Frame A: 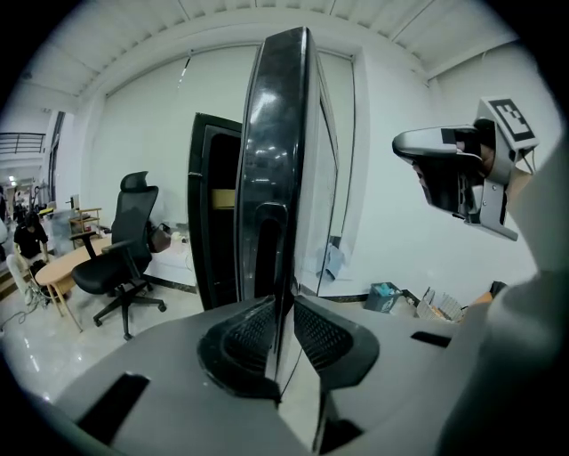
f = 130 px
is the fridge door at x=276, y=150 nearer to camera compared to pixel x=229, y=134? yes
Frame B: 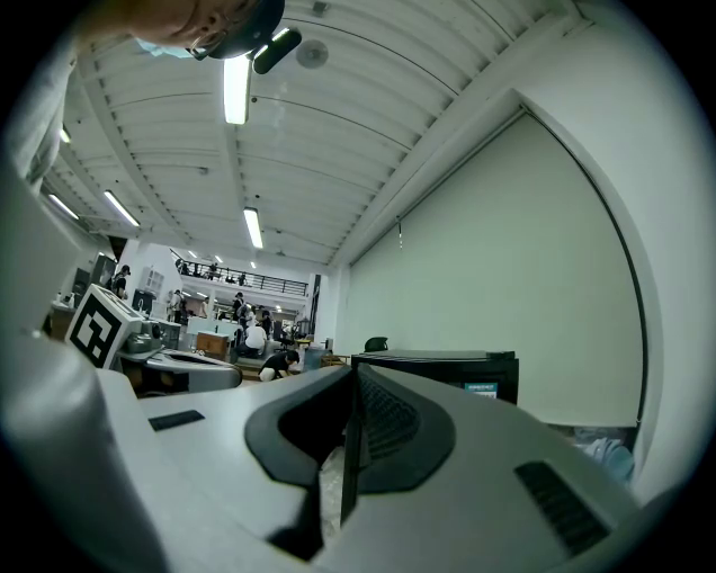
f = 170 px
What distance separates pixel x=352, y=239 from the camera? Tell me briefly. Approximately 288.7 centimetres.
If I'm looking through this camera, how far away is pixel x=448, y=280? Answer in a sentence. I'd estimate 126.9 centimetres.
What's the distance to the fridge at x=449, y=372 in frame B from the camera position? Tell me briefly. Close to 31.1 centimetres.
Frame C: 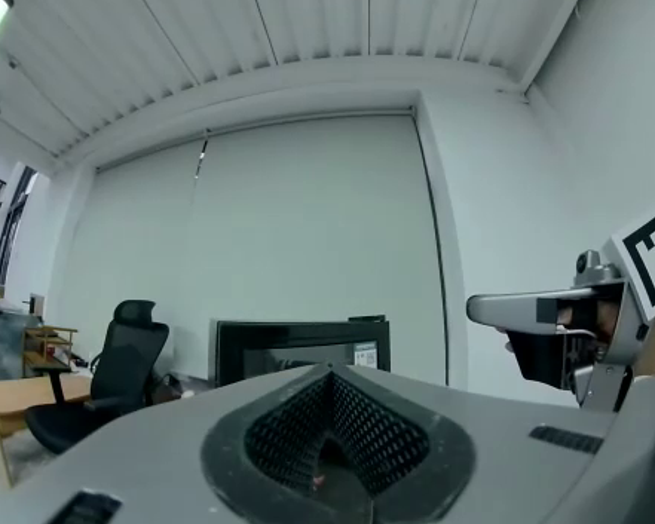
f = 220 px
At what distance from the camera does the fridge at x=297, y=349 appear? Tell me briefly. Maybe 40.7 centimetres.
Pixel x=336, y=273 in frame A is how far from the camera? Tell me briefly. Depth: 101.6 centimetres.
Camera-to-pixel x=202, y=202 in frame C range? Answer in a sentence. Its depth is about 153.4 centimetres.
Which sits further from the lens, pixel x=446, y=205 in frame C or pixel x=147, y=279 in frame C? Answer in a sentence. It's pixel x=147, y=279 in frame C.
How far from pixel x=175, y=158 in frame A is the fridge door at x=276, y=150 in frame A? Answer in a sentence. My estimate is 143.0 centimetres.
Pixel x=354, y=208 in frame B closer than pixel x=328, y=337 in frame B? yes
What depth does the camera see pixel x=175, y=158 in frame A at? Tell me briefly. Depth: 94.8 centimetres.
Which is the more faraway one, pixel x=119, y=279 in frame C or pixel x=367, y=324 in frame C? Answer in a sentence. Pixel x=119, y=279 in frame C is farther.
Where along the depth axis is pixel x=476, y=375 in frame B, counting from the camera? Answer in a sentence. I'd say 28.2 centimetres.
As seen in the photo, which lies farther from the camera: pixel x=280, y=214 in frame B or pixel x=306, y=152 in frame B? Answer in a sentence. Pixel x=280, y=214 in frame B is more distant.
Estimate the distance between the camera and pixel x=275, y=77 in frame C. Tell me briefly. Approximately 140.9 centimetres.
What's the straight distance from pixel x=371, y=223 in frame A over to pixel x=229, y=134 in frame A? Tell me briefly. Around 111.4 centimetres.
